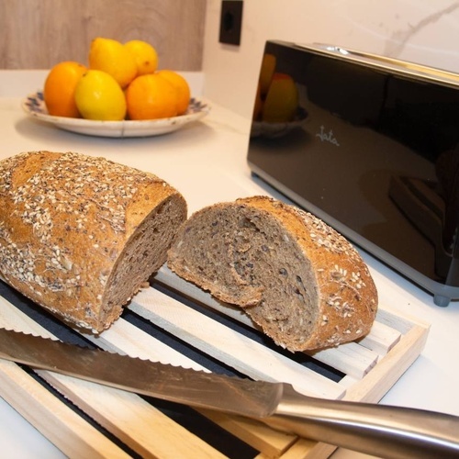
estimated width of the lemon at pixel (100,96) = 2.5 inches.
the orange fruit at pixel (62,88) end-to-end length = 3.0 inches.
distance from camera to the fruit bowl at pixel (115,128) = 43.0 inches.
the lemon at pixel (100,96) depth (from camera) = 42.3 inches.
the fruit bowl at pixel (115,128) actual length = 9.7 inches.
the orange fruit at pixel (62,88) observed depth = 43.4 inches.
